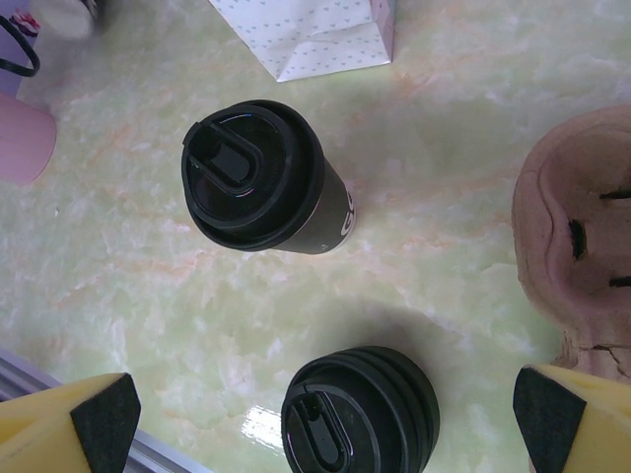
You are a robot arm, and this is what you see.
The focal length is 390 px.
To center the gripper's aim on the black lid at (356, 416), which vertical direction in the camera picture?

down

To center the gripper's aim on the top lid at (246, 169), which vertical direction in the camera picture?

up

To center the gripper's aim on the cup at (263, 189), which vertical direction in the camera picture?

up

